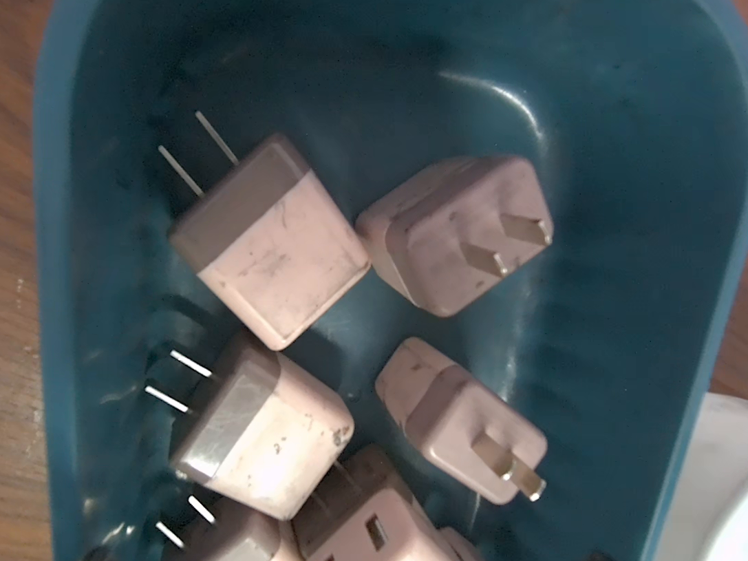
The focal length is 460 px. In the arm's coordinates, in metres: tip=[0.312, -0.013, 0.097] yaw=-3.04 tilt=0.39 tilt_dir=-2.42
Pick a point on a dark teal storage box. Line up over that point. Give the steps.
Dark teal storage box: at (365, 2)
Going straight down, the gripper lands at: (290, 419)
Offset right in the image: about 0.024 m
Offset up in the image: about 0.107 m
Image right, in the arm's axes = (cos(yaw), sin(yaw)) = (cos(-3.04), sin(-3.04)) = (-0.995, -0.101)
Image up, in the arm's axes = (-sin(yaw), cos(yaw)) = (0.101, -0.995)
Move = offset right * image right + offset up * image up = 0.024 * (-0.995, -0.101) + 0.107 * (0.101, -0.995) = (-0.013, -0.109) m
New position = tip + move = (0.312, -0.013) + (-0.013, -0.109) = (0.299, -0.122) m
Length of the move = sqrt((-0.013)^2 + (-0.109)^2) = 0.110 m
Lined up before moving (within 0.02 m)? 0.110 >= 0.02, so no
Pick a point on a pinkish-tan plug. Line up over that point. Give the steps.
Pinkish-tan plug: at (479, 441)
Going straight down, the gripper lands at: (290, 419)
Offset right in the image: about 0.049 m
Offset up in the image: about -0.003 m
Image right, in the arm's axes = (cos(yaw), sin(yaw)) = (cos(-3.04), sin(-3.04)) = (-0.995, -0.101)
Image up, in the arm's axes = (-sin(yaw), cos(yaw)) = (0.101, -0.995)
Move = offset right * image right + offset up * image up = 0.049 * (-0.995, -0.101) + (-0.003) * (0.101, -0.995) = (-0.049, -0.002) m
New position = tip + move = (0.312, -0.013) + (-0.049, -0.002) = (0.263, -0.015) m
Length of the move = sqrt((-0.049)^2 + (-0.002)^2) = 0.049 m
Lined up before moving (within 0.02 m)? 0.049 >= 0.02, so no
